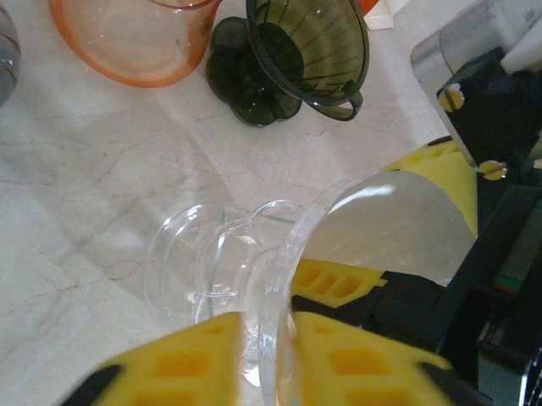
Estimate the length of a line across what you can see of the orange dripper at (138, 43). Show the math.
Physical size ≈ 9.6 cm
Endpoints: (68, 43), (207, 43)
Size in the image = 207 - 68 = 139 px
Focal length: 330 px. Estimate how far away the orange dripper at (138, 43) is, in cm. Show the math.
Depth = focal length × physical size / size in the image = 330 × 9.6 / 139 = 22.8 cm
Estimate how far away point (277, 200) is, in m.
0.295
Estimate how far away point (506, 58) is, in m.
0.064
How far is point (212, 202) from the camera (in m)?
0.265
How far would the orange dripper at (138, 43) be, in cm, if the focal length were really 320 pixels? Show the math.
Depth = focal length × physical size / size in the image = 320 × 9.6 / 139 = 22.1 cm
